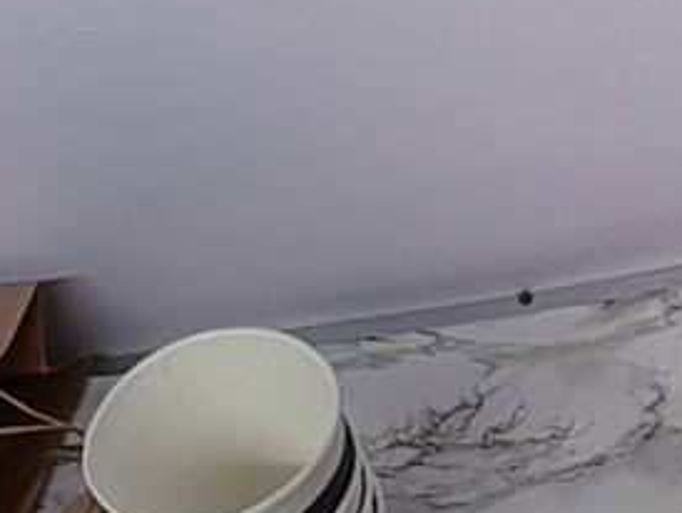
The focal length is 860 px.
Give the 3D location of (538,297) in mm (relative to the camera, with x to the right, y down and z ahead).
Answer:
(126, 26, 539)

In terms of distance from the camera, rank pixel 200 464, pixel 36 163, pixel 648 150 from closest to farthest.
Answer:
pixel 200 464
pixel 648 150
pixel 36 163

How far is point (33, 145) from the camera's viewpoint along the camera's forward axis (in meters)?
0.515

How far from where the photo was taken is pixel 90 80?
1.588ft

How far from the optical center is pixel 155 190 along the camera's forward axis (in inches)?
20.83

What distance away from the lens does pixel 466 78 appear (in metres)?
0.466

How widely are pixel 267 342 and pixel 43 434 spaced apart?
0.321 metres

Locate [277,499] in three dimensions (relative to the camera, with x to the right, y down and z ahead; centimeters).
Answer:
(-1.8, 7.2, 24.9)

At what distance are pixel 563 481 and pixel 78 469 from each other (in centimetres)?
30.1

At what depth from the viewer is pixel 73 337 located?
0.616 metres

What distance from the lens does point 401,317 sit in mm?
558

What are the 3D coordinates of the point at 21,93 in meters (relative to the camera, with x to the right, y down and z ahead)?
(-0.193, -0.101, 0.492)

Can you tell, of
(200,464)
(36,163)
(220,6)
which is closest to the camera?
(200,464)

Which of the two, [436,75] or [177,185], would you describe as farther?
[177,185]

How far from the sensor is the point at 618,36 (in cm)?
44.1

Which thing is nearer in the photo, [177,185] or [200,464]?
[200,464]

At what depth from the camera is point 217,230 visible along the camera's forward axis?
544 mm

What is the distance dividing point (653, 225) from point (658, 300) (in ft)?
0.157

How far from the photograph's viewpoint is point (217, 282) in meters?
0.571

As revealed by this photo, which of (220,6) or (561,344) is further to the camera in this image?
(561,344)

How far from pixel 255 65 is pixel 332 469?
273 millimetres

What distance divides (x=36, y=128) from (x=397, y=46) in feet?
0.746

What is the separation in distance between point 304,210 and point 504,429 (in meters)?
0.181
